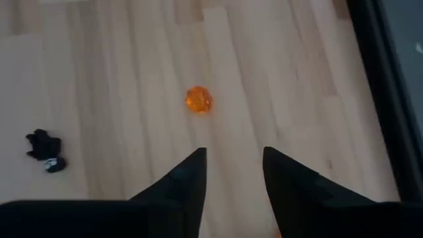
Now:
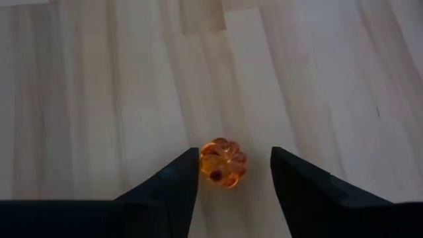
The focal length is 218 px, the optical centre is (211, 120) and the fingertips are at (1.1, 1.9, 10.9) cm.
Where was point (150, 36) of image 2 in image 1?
[154, 24]
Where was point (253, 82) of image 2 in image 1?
[220, 56]
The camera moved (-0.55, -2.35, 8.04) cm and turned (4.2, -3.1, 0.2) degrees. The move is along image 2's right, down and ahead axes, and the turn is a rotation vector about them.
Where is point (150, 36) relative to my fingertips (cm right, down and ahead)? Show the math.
In image 1: (154, 24)
Lens distortion: small
Without the rotation = (154, 24) rotated by (-4.2, 3.1, -0.2) degrees = (168, 44)
Disparity in x = 168 − 150 = 18 px
Pixels from centre = 168 − 211 = -43 px
Depth = (focal length × move right − pixels from centre × move ahead) ÷ disparity = (218 × (-0.55) − (-43) × 8.04) ÷ 18 = (-119.9 − (-345.72)) ÷ 18 = 225.82 ÷ 18 = 12.5 cm
Right of the camera = (x − centre x) × depth ÷ focal length = (150 − 211) × 12.5 ÷ 218 = -3.5 cm
Down from the camera = (y − centre y) × depth ÷ focal length = (36 − 120) × 12.5 ÷ 218 = -4.8 cm
From the fingertips = (right, down, depth) − fingertips = (-3.5, -4.8, 12.5) − (1.1, 1.9, 10.9) = (-4.6, -6.7, 1.6) cm
Would closing now pinch that exact spot? no
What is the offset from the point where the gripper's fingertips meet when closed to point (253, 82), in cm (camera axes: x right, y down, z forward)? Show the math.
In image 1: (220, 56)
Lens distortion: small
Without the rotation = (220, 56) rotated by (-4.2, 3.1, -0.2) degrees = (231, 73)
Disparity in x = 231 − 253 = -22 px
Pixels from centre = 231 − 211 = 20 px
Depth = (focal length × move right − pixels from centre × move ahead) ÷ disparity = (218 × (-0.55) − 20 × 8.04) ÷ (-22) = (-119.9 − 160.8) ÷ (-22) = -280.7 ÷ (-22) = 12.8 cm
Right of the camera = (x − centre x) × depth ÷ focal length = (253 − 211) × 12.8 ÷ 218 = 2.5 cm
Down from the camera = (y − centre y) × depth ÷ focal length = (82 − 120) × 12.8 ÷ 218 = -2.2 cm
From the fingertips = (right, down, depth) − fingertips = (2.5, -2.2, 12.8) − (1.1, 1.9, 10.9) = (1.4, -4.1, 1.9) cm
Would closing now pinch that exact spot? no
